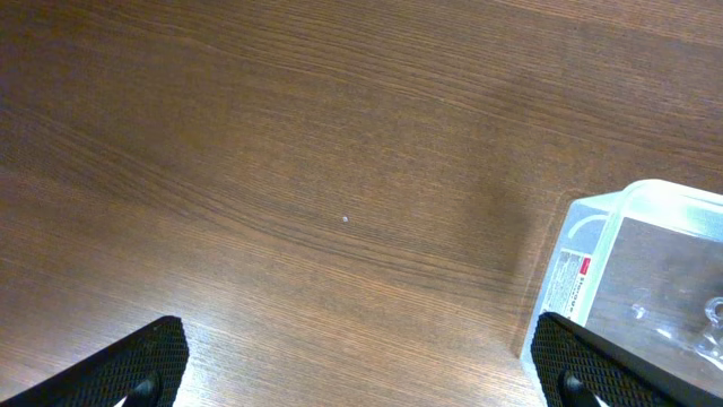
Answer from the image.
What is the Euclidean distance from the gripper fingertips to the container at pixel x=634, y=282 in millimeters? No need to be exact. 337 mm
